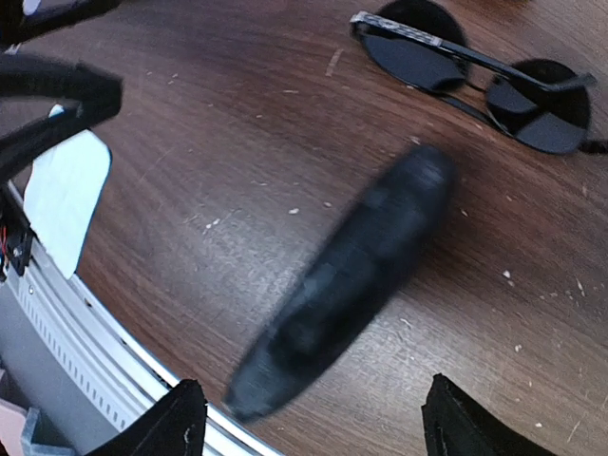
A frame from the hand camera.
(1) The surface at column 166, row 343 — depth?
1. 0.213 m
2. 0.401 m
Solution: 1
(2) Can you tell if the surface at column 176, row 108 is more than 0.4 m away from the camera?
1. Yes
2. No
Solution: 2
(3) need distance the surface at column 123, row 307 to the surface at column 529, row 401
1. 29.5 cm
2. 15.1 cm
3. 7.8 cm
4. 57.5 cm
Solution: 1
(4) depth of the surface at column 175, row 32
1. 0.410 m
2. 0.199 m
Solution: 2
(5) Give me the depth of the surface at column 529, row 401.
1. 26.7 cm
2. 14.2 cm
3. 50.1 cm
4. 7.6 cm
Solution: 2
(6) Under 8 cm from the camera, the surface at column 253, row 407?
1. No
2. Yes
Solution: 1
